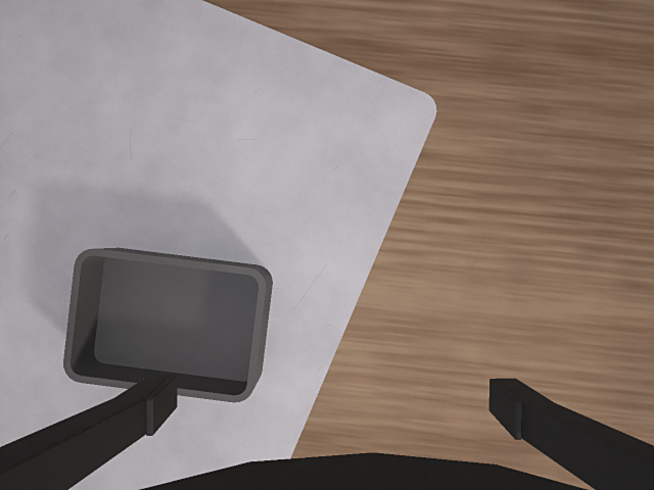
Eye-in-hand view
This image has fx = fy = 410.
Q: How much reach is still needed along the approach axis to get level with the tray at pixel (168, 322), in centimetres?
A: 15.0
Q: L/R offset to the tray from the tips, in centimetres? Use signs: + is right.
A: -10.9
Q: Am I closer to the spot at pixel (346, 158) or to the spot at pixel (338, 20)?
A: spot at pixel (346, 158)
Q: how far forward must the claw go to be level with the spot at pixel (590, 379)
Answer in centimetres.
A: 14.7
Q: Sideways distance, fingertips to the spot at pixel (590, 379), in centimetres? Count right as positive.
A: 17.6
